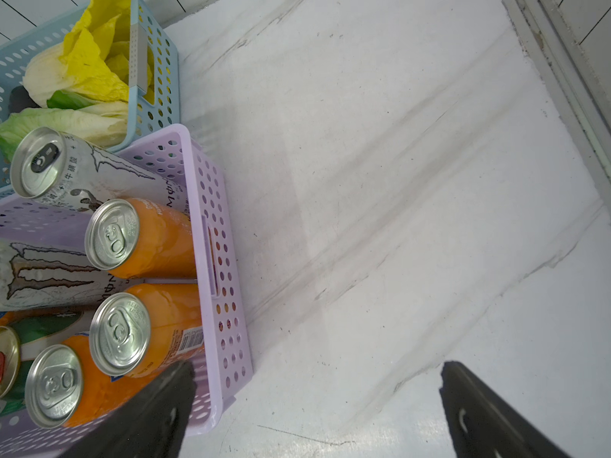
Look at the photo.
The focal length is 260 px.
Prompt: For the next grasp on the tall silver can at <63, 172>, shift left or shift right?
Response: That's left.

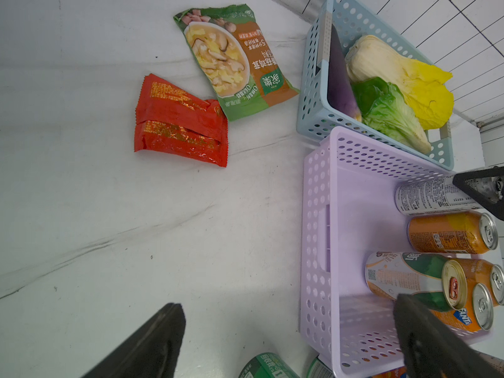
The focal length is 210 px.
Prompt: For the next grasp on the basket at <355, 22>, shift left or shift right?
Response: That's right.

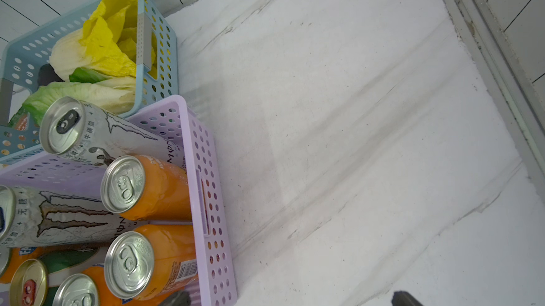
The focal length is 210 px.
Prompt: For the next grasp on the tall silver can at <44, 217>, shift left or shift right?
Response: That's left.

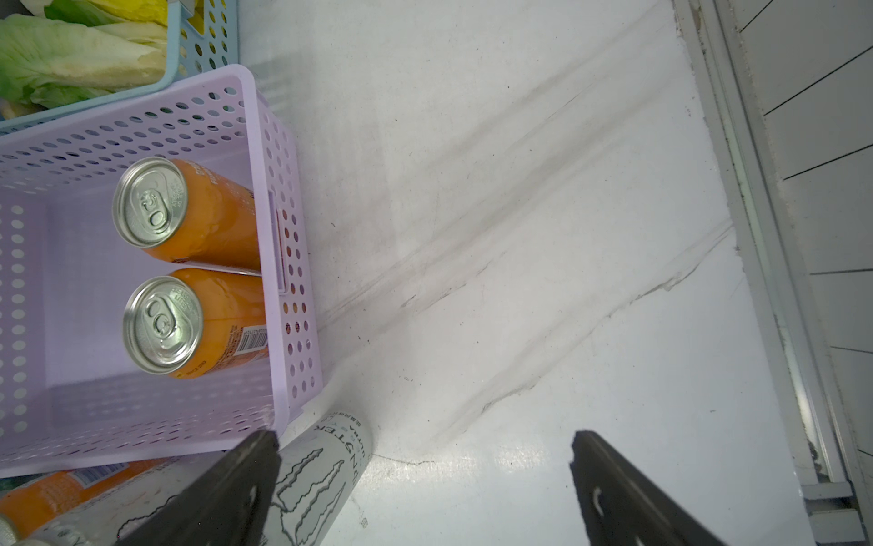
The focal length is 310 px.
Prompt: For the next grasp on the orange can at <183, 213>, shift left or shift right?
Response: That's left.

